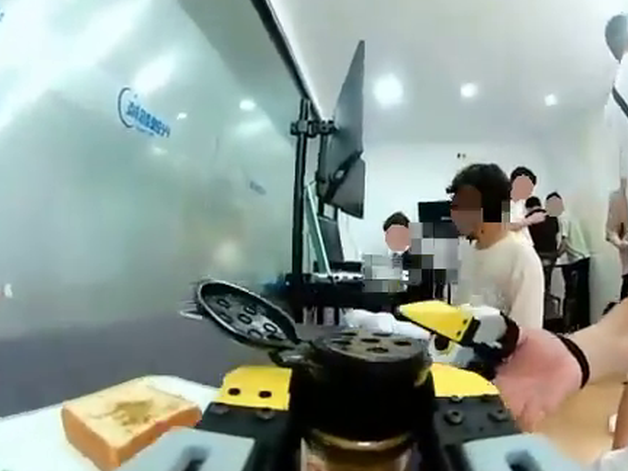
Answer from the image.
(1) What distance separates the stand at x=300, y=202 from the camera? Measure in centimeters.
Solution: 101.4 centimeters.
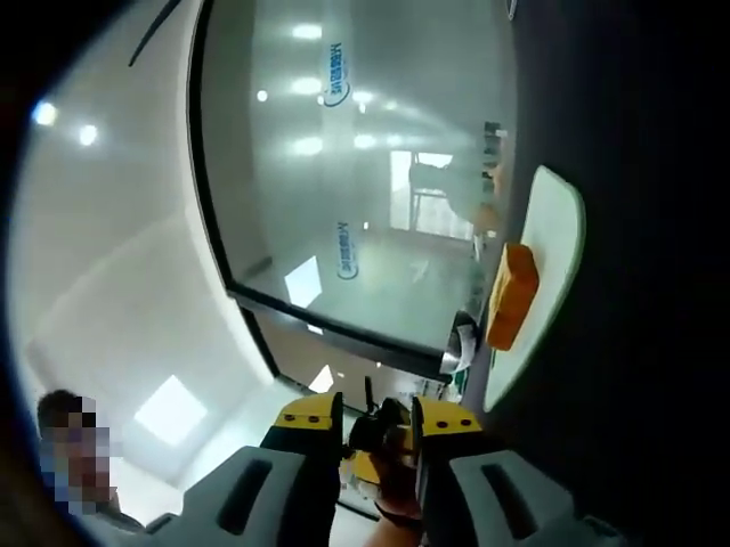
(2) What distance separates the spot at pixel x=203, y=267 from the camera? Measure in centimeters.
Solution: 124.9 centimeters.
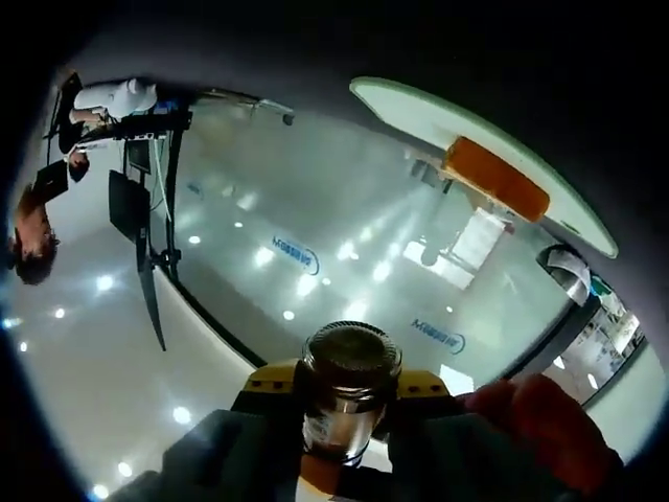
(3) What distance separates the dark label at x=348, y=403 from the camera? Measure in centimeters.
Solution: 7.4 centimeters.
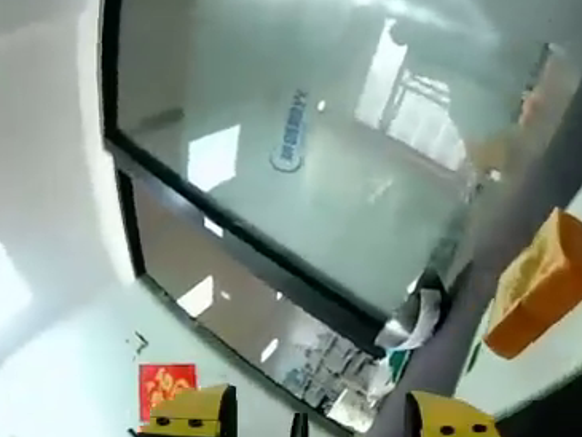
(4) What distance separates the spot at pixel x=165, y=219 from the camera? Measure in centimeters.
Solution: 155.1 centimeters.
